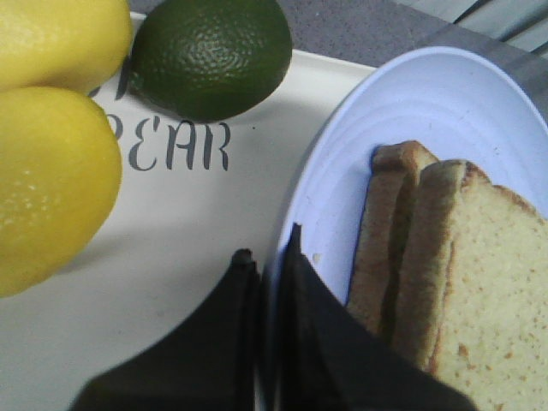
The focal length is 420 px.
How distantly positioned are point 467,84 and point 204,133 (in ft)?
0.458

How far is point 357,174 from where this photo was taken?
203 millimetres

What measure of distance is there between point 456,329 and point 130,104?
7.07 inches

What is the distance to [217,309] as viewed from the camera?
0.086 meters

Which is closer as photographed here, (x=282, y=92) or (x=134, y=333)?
(x=134, y=333)

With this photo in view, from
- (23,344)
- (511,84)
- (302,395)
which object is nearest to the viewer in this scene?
(302,395)

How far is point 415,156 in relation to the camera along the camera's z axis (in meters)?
0.194

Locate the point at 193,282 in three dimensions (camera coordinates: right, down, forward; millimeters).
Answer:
(-39, 46, 203)

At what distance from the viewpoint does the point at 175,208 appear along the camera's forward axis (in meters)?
0.211

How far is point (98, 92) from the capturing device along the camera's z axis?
20.8 cm

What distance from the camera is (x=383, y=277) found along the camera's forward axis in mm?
182

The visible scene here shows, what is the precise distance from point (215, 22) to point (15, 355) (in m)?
0.155

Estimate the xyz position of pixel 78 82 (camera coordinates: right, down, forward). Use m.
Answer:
(-0.074, -0.039, 0.159)

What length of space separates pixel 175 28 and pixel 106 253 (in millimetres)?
104

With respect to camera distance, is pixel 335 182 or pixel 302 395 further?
pixel 335 182

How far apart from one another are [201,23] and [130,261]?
111 mm

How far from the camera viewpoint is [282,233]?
0.392ft

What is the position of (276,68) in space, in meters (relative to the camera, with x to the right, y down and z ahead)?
(0.001, -0.060, 0.213)

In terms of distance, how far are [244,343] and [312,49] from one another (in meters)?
0.288

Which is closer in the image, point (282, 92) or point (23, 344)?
point (23, 344)

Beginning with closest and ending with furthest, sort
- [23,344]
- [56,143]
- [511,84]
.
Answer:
[56,143]
[23,344]
[511,84]

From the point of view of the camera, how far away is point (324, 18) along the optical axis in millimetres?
359

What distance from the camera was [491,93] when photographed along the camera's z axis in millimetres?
214
